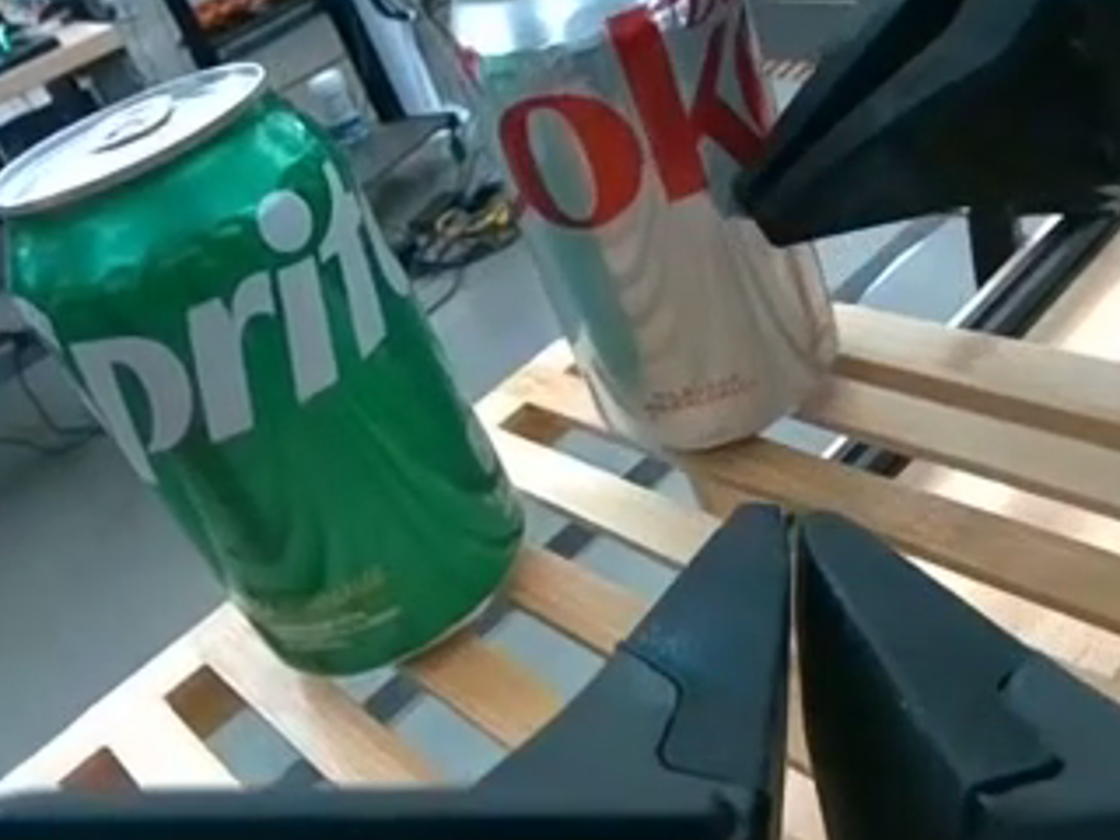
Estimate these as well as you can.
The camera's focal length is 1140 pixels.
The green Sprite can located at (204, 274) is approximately 6.0 centimetres in width.
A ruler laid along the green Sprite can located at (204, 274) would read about 12.2 centimetres.
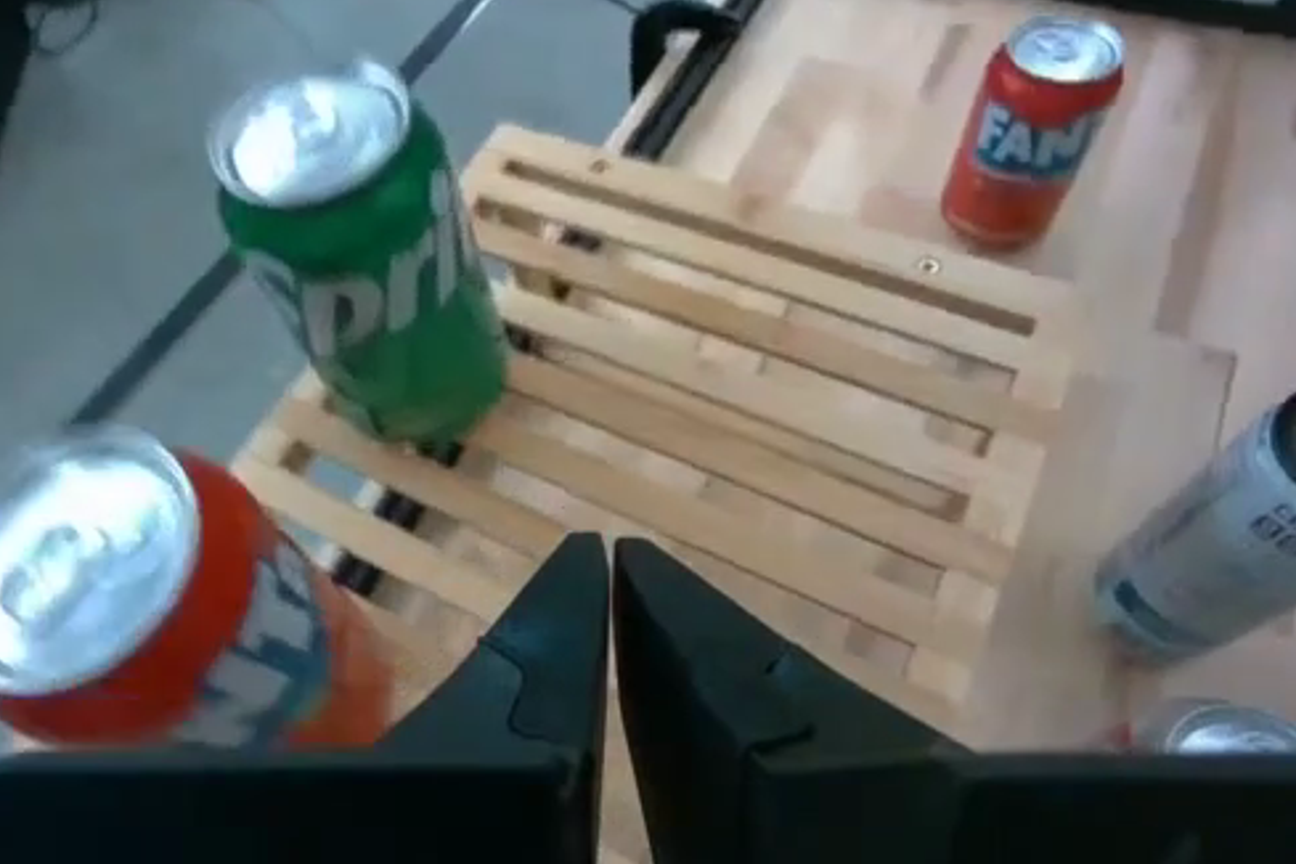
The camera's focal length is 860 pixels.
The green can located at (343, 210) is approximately 5.8 centimetres in width.
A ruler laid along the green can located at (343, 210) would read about 12.0 centimetres.
